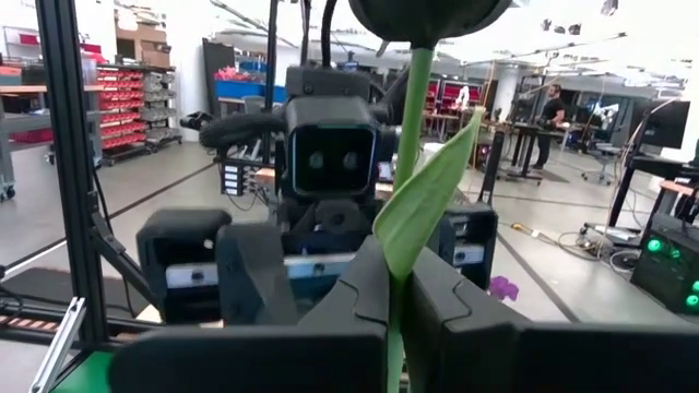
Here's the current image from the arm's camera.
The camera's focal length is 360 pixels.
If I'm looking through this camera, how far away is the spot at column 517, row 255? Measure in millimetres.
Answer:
3246 millimetres
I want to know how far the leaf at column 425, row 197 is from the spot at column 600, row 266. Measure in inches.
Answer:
153.4 inches
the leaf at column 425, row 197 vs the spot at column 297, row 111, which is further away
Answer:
The spot at column 297, row 111
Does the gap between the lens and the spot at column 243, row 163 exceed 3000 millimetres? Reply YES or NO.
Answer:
NO
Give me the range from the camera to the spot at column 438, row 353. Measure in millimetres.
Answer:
64 millimetres
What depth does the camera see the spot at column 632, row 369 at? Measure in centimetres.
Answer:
3.5 centimetres
